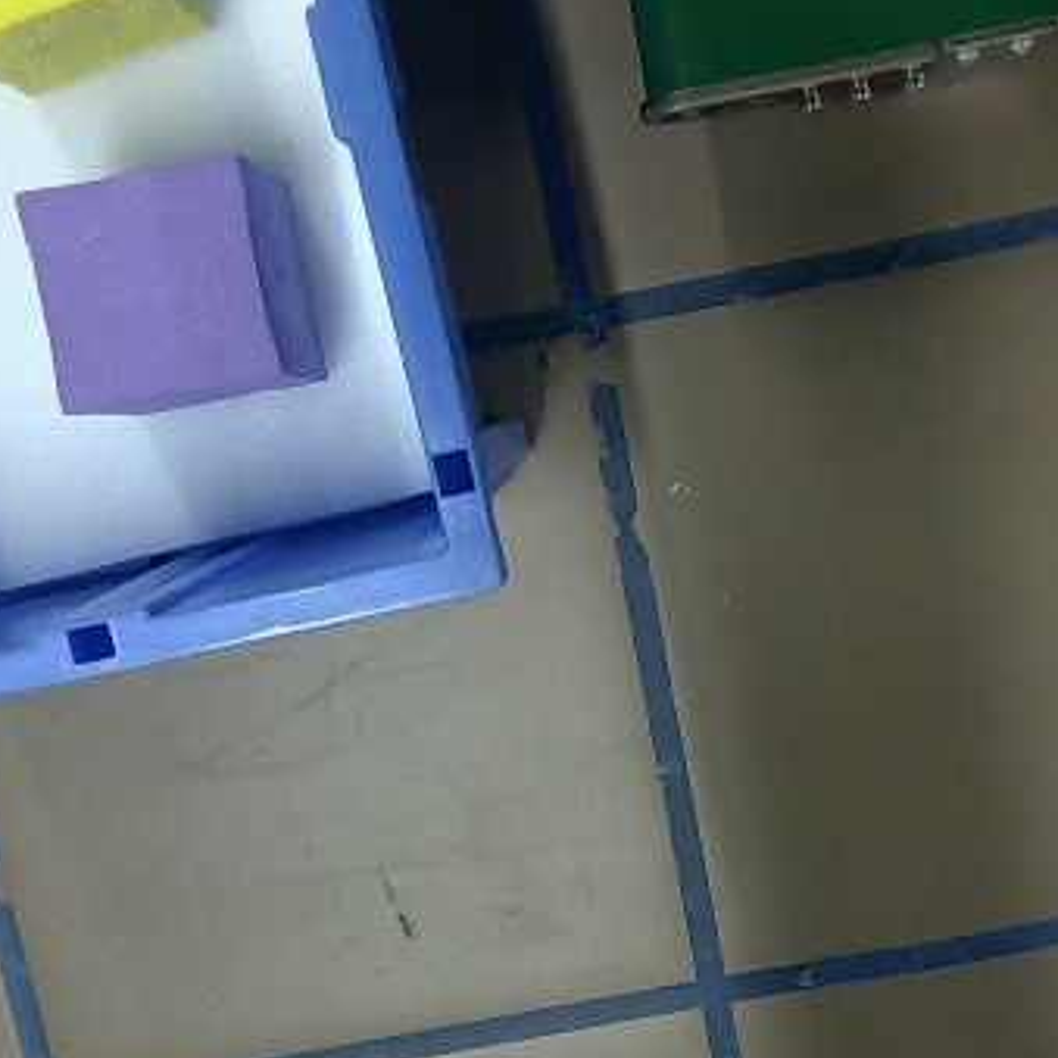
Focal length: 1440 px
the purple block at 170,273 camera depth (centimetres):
39.7
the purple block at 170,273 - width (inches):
2.9
